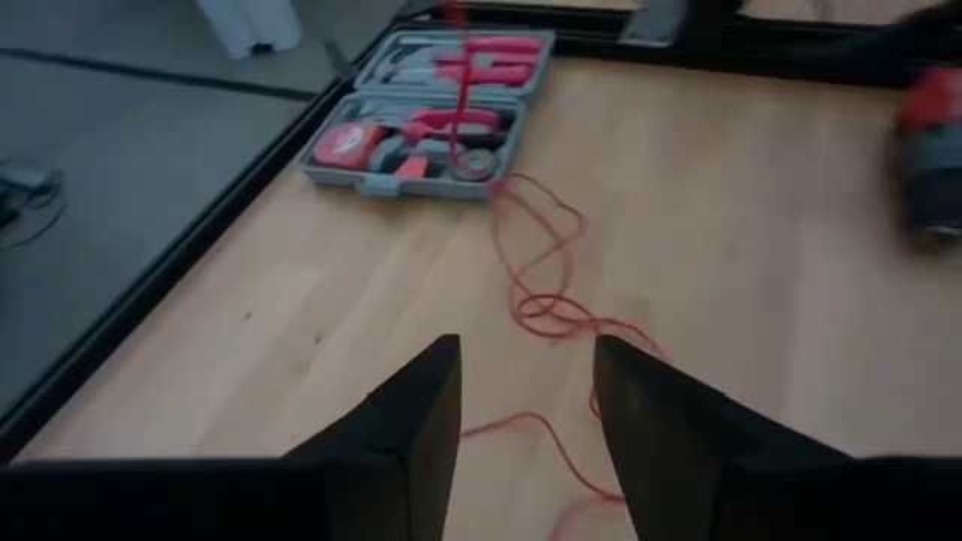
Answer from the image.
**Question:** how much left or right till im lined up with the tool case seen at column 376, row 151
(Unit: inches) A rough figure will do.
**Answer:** My estimate is 5 in to the left.

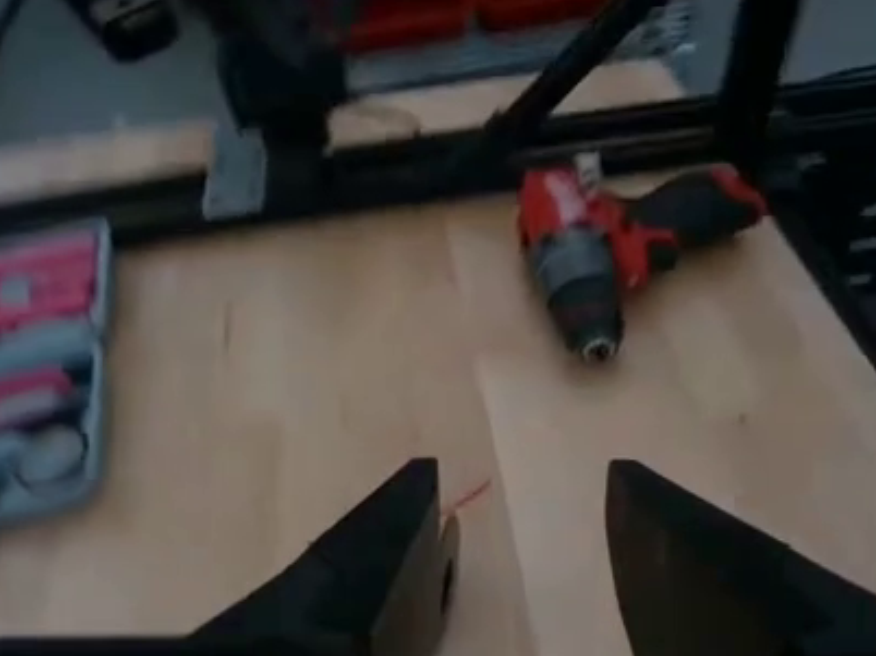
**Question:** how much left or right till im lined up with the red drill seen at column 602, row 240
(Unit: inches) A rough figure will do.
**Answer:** My estimate is 3 in to the right.

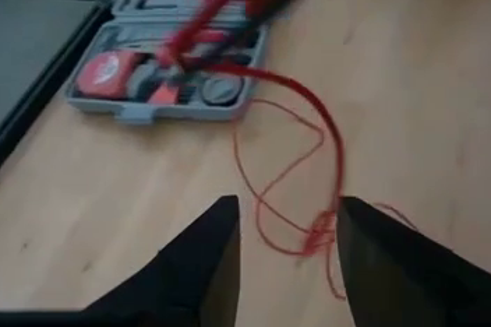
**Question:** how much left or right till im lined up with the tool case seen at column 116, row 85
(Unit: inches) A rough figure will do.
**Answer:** My estimate is 6 in to the left.

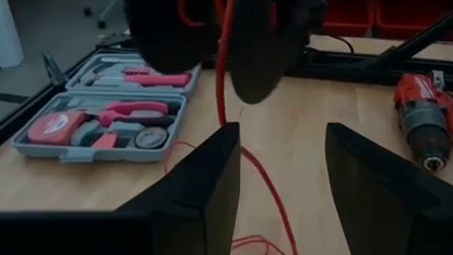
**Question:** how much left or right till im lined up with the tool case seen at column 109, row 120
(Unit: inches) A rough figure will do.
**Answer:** My estimate is 8 in to the left.

